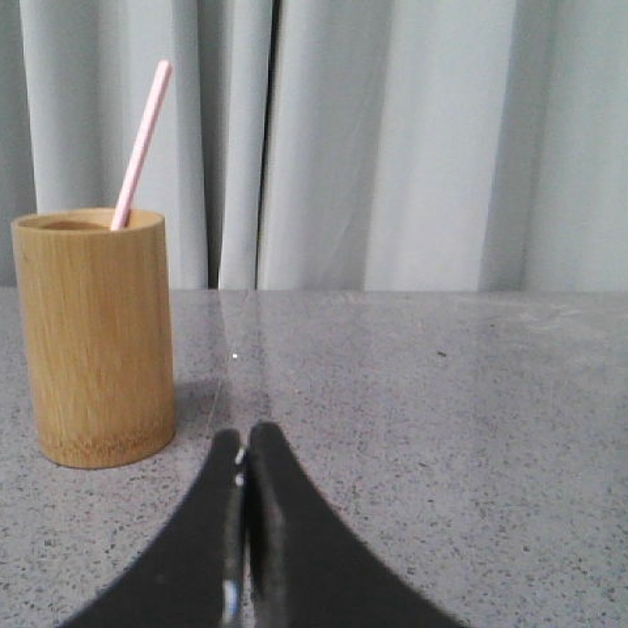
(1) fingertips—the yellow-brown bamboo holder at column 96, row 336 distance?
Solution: 0.225 m
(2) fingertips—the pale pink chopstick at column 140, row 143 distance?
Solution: 0.305 m
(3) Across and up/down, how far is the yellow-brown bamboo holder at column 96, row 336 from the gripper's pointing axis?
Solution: 0.079 m left; 0.062 m down
